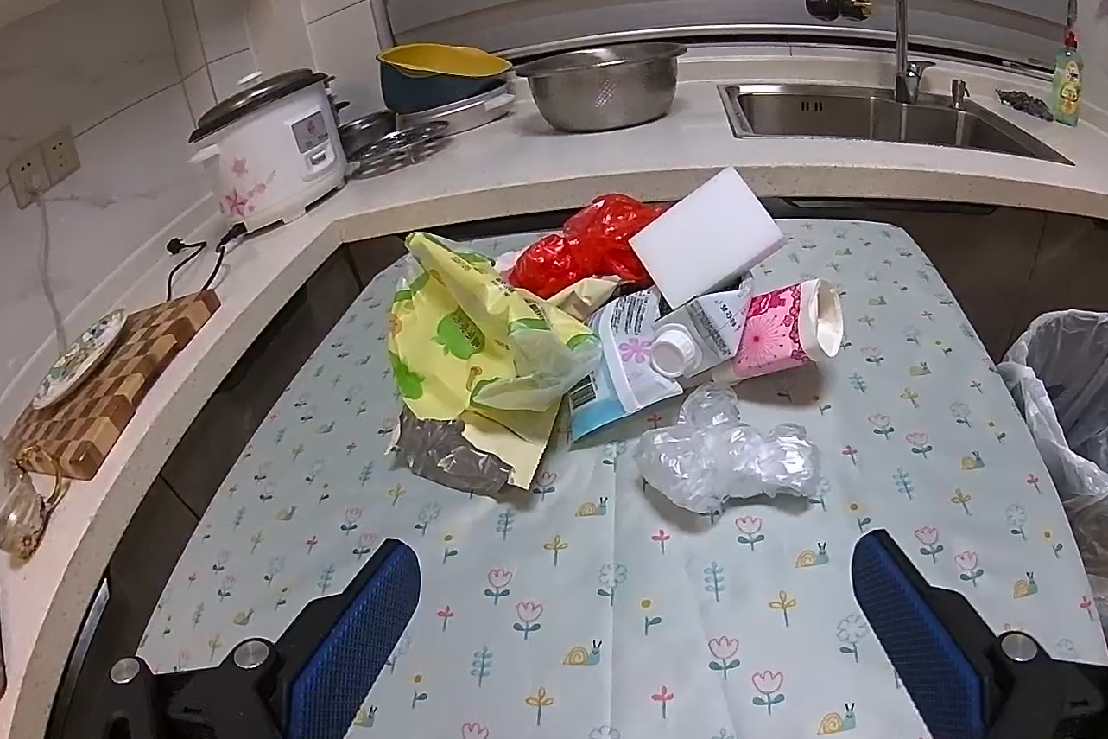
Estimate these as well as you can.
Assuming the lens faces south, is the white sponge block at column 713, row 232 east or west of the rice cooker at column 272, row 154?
west
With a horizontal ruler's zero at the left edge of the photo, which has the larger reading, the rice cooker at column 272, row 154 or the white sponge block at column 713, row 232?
the white sponge block
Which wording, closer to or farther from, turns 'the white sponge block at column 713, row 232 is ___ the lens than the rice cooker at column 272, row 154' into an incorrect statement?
farther from
